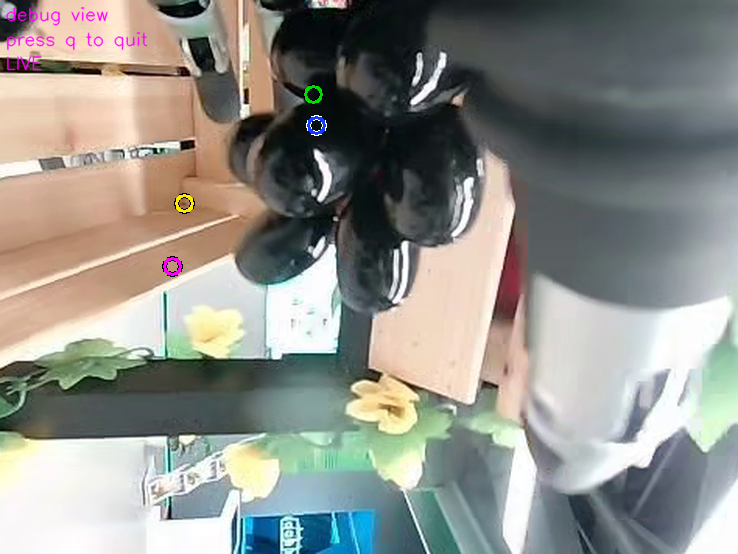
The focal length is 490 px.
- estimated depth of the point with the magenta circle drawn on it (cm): 38
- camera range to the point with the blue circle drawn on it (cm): 8
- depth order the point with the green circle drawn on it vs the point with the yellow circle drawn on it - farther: point with the yellow circle drawn on it
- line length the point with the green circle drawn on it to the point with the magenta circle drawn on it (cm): 33
